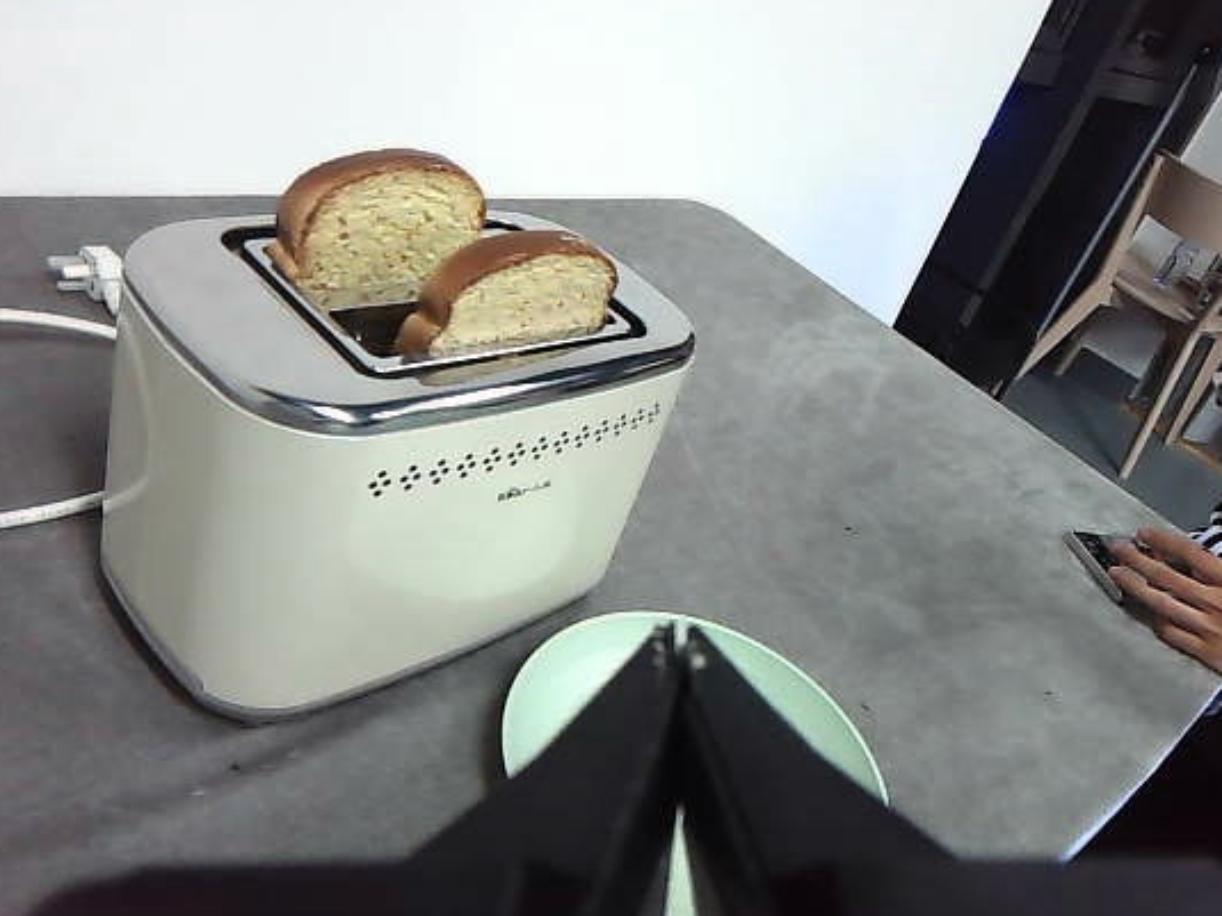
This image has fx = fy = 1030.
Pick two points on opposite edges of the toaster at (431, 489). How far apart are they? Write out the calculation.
Physical size ≈ 24.4 cm
Endpoints: (108, 449), (627, 514)
Size in pixels = √((627 − 108)² + (514 − 449)²) = 523 px
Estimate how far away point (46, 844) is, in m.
0.392
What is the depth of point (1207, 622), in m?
0.794
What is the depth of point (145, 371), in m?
0.405
